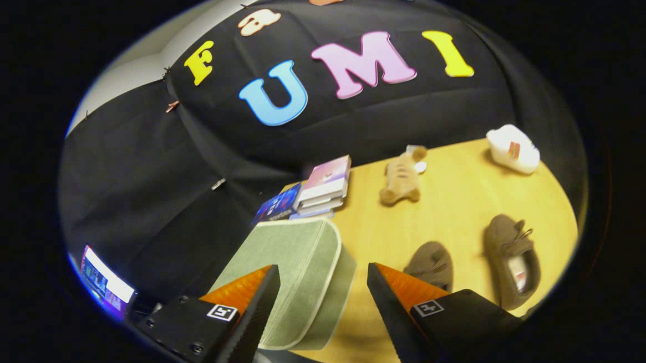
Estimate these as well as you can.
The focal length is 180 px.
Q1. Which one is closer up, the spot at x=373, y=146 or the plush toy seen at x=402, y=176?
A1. The plush toy seen at x=402, y=176

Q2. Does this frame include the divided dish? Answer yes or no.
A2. No

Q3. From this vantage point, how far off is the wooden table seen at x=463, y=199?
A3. 36.3 cm

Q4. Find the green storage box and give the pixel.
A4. x=291, y=276

